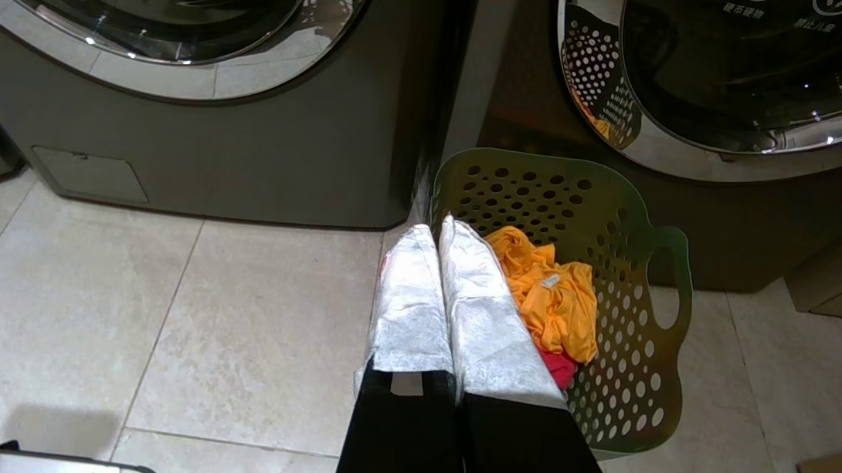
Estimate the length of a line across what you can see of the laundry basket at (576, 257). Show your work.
True span ≈ 37.4 cm
Opposite edges: (499, 149), (681, 402)
Span in the image = √((681 - 499)² + (402 - 149)²) = 312 px
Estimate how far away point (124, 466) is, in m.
0.479
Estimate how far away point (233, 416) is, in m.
0.755
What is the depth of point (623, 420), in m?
0.609
